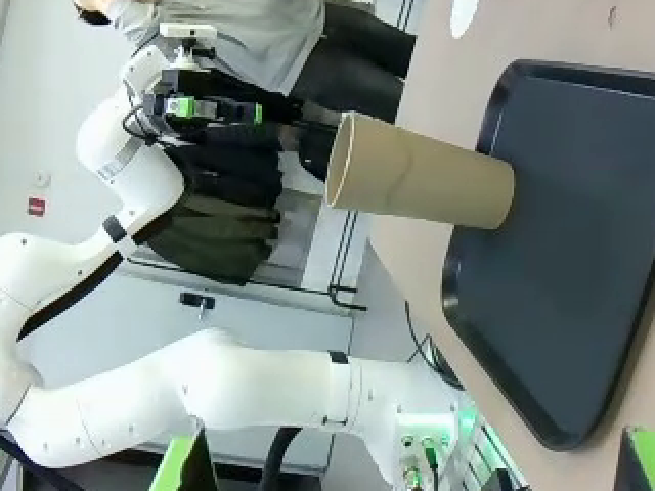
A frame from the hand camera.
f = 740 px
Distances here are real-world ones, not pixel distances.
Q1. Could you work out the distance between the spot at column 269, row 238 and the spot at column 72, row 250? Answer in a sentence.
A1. The straight-line distance between the spot at column 269, row 238 and the spot at column 72, row 250 is 329.1 cm.

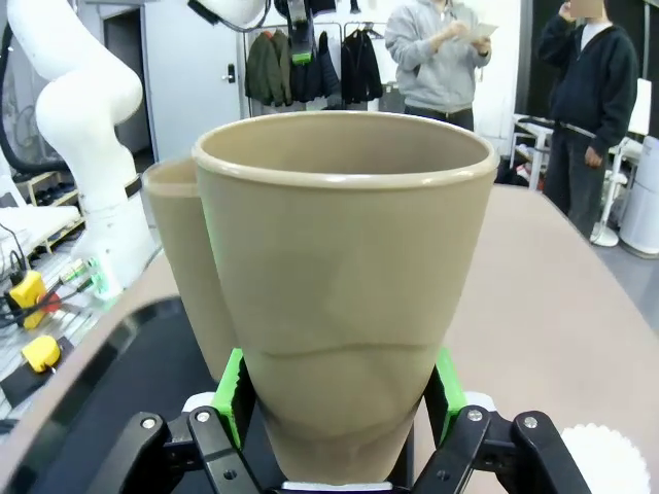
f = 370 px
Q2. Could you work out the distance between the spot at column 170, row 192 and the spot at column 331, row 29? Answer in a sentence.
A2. The straight-line distance between the spot at column 170, row 192 and the spot at column 331, row 29 is 377.7 cm.

